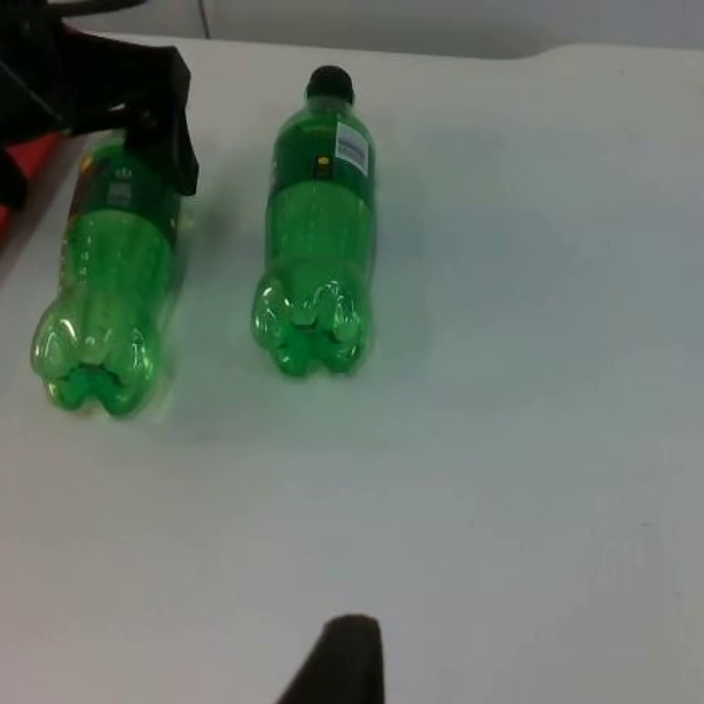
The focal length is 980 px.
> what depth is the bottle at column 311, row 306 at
48.9 cm
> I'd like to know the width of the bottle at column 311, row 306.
5.9 cm
